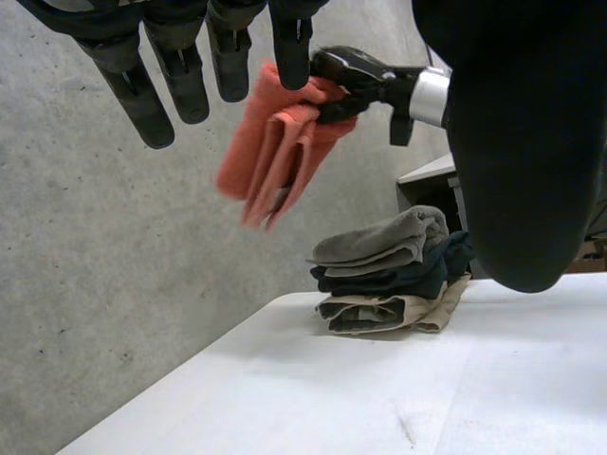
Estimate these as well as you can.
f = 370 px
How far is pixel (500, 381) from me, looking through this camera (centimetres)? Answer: 42.3 cm.
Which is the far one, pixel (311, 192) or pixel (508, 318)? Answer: Pixel (311, 192).
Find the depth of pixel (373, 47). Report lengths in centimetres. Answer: 181.4 cm.
